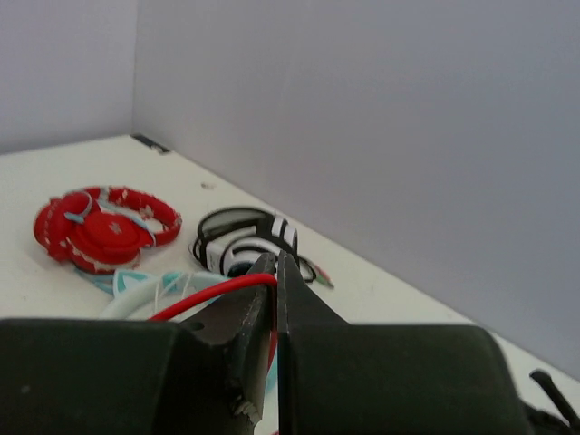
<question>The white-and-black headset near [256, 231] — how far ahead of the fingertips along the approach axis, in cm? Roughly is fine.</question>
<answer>21 centimeters or so.</answer>
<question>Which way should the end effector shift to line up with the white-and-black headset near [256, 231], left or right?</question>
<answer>That's left.</answer>
